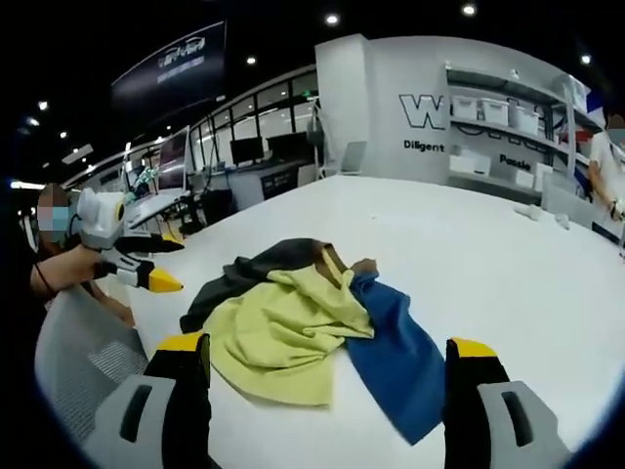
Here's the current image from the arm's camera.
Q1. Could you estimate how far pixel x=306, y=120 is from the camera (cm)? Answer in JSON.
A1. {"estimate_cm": 324.4}

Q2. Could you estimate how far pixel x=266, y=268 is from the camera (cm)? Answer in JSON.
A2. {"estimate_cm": 33.1}

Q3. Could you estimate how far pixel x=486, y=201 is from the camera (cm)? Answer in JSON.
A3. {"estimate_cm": 67.0}

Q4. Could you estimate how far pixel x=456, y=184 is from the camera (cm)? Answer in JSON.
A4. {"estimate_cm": 191.3}

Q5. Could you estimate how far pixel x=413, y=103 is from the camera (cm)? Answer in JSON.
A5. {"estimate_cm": 195.4}

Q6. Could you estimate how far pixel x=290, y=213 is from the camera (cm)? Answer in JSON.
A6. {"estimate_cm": 66.0}

